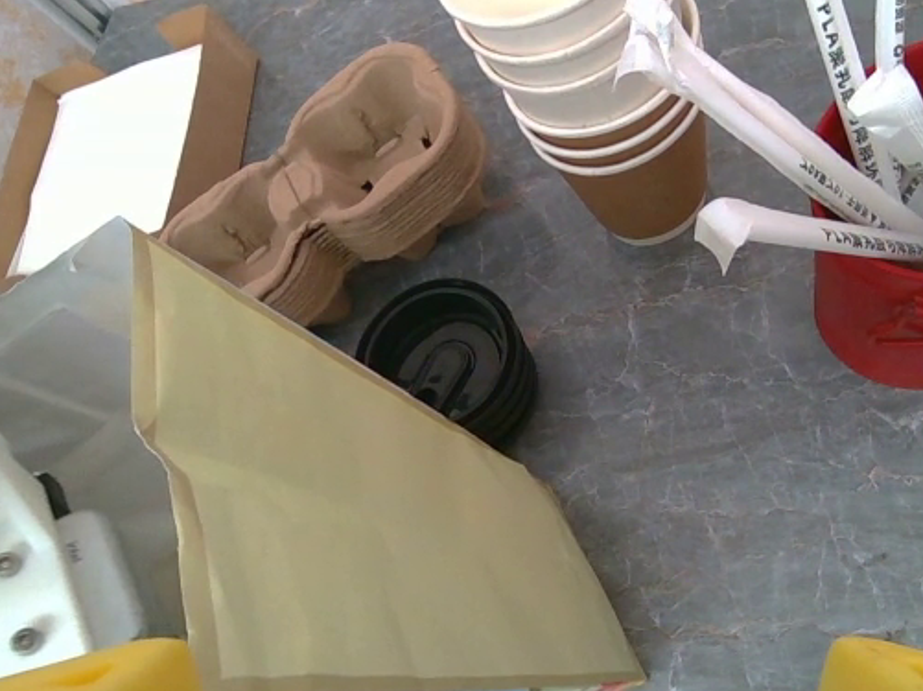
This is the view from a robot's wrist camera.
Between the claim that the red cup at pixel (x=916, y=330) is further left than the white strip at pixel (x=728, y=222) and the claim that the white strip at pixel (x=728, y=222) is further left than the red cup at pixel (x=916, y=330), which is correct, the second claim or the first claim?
the second claim
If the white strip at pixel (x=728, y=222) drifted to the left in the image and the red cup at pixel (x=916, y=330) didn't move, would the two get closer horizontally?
no
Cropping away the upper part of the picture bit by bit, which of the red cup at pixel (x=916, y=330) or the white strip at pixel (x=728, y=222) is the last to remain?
the red cup
